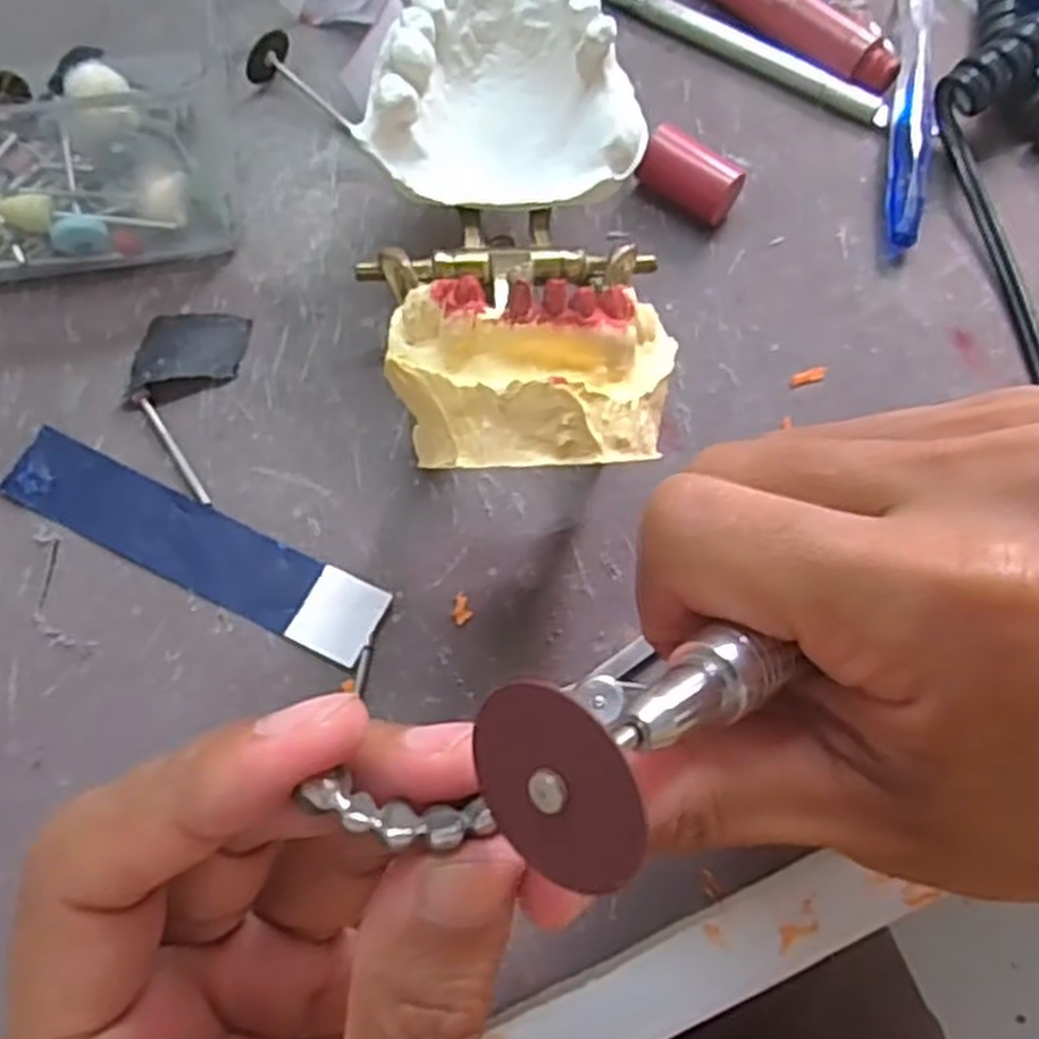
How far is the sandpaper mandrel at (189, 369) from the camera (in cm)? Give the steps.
Edge pixels: (238, 316), (196, 502)
Real size ≈ 5.1 cm
Apparent size = √((238 - 196)² + (502 - 316)²) = 191 px
Focal length ≈ 890 px
Depth = focal length · real size / apparent size = 890 · 5.1 / 191 = 23.8 cm
